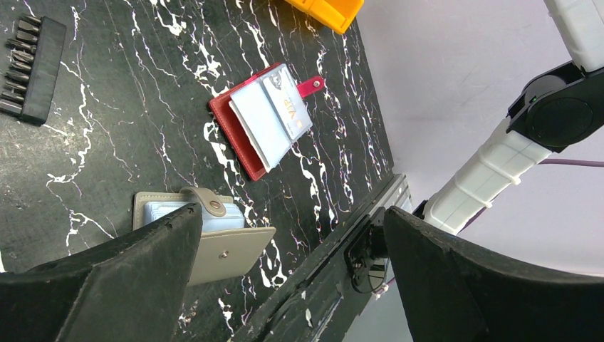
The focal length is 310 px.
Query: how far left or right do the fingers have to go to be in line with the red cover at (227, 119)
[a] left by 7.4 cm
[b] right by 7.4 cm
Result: a
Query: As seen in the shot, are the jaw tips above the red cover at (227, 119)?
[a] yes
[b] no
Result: b
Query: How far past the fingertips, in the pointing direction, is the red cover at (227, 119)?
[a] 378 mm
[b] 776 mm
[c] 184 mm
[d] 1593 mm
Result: c
